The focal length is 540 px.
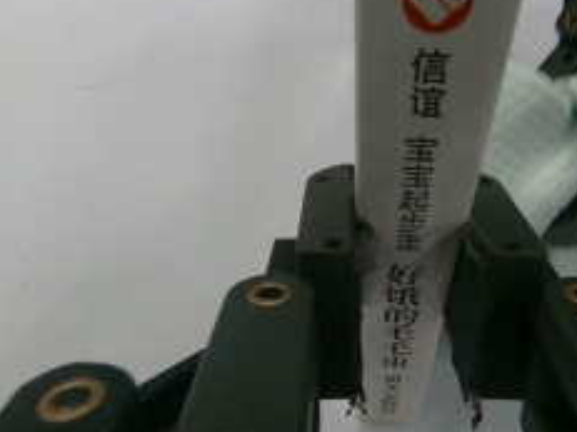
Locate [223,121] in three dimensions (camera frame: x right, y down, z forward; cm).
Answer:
(-2.5, -3.7, 21.9)

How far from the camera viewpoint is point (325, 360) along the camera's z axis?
0.280ft

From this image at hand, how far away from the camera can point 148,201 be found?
194mm

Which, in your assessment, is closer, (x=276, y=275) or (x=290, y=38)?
(x=276, y=275)

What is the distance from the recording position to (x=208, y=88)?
0.232 metres

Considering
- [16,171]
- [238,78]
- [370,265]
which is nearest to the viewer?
[370,265]

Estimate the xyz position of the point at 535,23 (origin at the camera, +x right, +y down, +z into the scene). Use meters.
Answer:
(0.123, -0.097, 0.257)

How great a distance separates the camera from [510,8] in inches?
2.38

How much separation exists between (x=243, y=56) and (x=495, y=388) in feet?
0.642

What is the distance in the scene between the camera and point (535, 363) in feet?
0.245

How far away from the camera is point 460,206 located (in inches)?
3.27

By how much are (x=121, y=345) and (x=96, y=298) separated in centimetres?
1.9

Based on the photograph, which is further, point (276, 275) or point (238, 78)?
point (238, 78)

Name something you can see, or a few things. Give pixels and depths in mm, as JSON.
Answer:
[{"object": "book", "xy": [435, 136], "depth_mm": 75}]

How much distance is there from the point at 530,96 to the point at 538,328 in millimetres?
69

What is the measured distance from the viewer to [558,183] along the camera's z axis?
0.120 meters

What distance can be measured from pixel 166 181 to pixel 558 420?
15.8cm

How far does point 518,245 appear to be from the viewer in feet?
0.258
